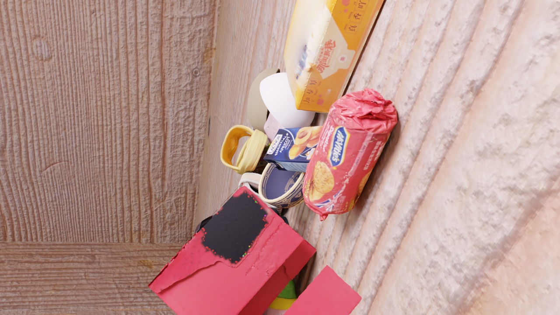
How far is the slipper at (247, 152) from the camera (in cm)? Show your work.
Edge pixels: (257, 129), (238, 173)
Real size across the line of sight ≈ 10.3 cm
Size in the image = √((257 - 238)² + (173 - 129)²) = 48 px
Focal length ≈ 400 px
Depth = focal length · real size / size in the image = 400 · 10.3 / 48 = 85.8 cm
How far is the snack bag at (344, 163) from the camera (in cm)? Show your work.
Edge pixels: (375, 90), (314, 211)
Real size across the line of sight ≈ 16.6 cm
Size in the image = √((375 - 314)² + (211 - 90)²) = 136 px
Depth = focal length · real size / size in the image = 400 · 16.6 / 136 = 48.8 cm
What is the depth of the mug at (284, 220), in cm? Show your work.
Edge pixels: (278, 212), (243, 255)
Real size across the line of sight ≈ 11.5 cm
Size in the image = √((278 - 243)² + (255 - 212)²) = 55 px
Depth = focal length · real size / size in the image = 400 · 11.5 / 55 = 83.6 cm
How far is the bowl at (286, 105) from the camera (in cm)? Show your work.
Edge pixels: (266, 77), (304, 127)
Real size across the line of sight ≈ 10.6 cm
Size in the image = √((304 - 266)² + (127 - 77)²) = 63 px
Depth = focal length · real size / size in the image = 400 · 10.6 / 63 = 67.3 cm
